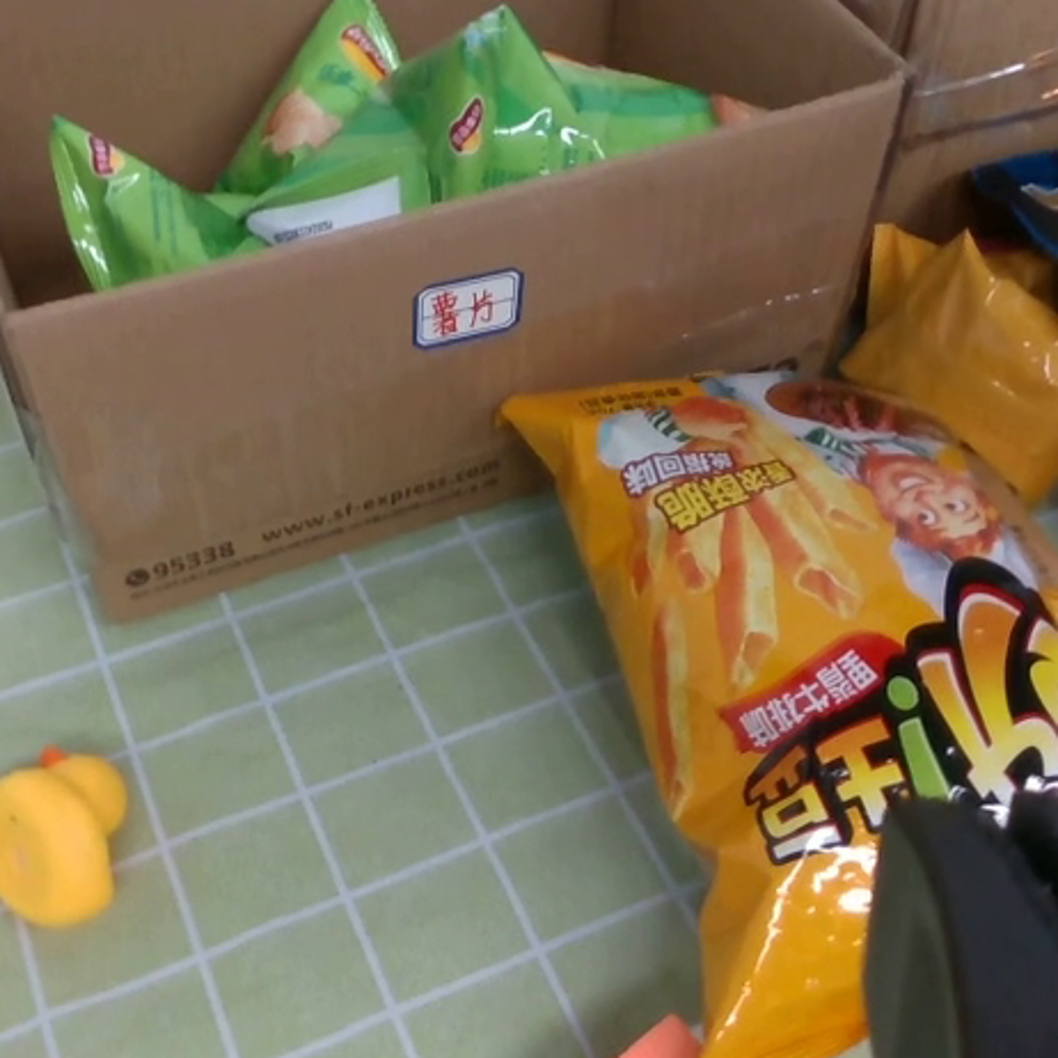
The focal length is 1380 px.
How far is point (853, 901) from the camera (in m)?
0.366
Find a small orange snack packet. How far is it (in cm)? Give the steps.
Pixel: (839, 642)
Endpoints: (644, 740), (1051, 620)
Size in the image = √((1051 - 644)² + (740 - 620)²) = 424 px
True size ≈ 12.4 cm
Distance from the camera = focal length × true size / size in the image = 1380 × 12.4 / 424 = 40.4 cm
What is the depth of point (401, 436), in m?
0.486
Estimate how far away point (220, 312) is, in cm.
41.1
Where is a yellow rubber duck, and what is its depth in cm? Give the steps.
Pixel: (49, 816)
Endpoints: (34, 922), (61, 752)
Size in the image = √((61 - 34)² + (922 - 752)²) = 172 px
True size ≈ 5.2 cm
Distance from the camera = focal length × true size / size in the image = 1380 × 5.2 / 172 = 41.7 cm
